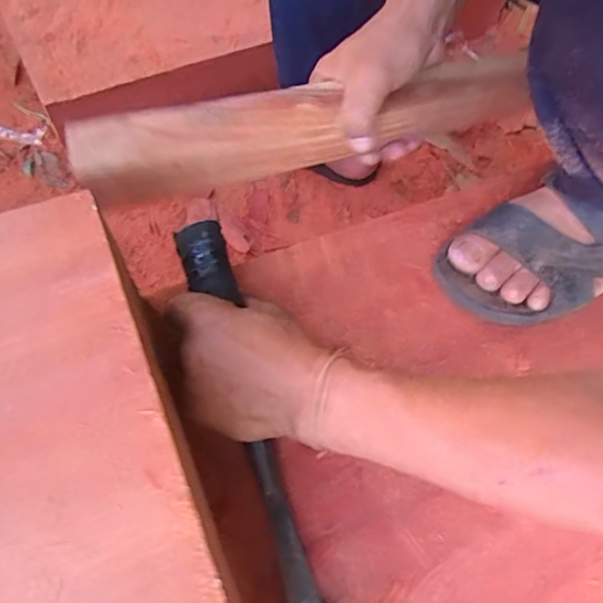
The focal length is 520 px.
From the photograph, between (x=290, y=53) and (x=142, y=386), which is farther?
(x=290, y=53)

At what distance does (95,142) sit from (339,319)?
221 mm

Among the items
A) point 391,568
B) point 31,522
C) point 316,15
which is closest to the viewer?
point 31,522

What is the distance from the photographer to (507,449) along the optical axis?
24.5 cm

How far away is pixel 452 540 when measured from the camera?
350 millimetres

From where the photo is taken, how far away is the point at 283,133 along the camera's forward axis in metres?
0.376

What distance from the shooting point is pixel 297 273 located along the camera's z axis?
1.435 feet

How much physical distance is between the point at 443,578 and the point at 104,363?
25.7 cm

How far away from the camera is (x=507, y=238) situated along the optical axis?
417mm

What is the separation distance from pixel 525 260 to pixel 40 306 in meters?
0.343

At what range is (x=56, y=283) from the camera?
27.4cm

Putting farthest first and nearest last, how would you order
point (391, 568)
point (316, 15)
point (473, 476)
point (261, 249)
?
point (261, 249), point (316, 15), point (391, 568), point (473, 476)

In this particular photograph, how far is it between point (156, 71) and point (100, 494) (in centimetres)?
61.6

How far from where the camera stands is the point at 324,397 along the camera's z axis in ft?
0.982

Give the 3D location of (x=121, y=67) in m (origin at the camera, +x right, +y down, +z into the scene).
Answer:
(-0.237, -0.310, 0.691)

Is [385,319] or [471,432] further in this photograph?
[385,319]

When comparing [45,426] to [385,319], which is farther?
[385,319]

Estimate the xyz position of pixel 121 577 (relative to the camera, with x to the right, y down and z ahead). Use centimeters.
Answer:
(-7.4, 11.4, 21.5)

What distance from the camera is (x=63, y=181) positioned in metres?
0.721

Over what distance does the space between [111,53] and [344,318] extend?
525 millimetres

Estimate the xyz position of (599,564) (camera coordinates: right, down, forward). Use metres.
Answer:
(0.202, 0.178, 0.354)

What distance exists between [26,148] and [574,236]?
0.730m

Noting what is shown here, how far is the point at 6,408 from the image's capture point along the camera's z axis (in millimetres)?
242
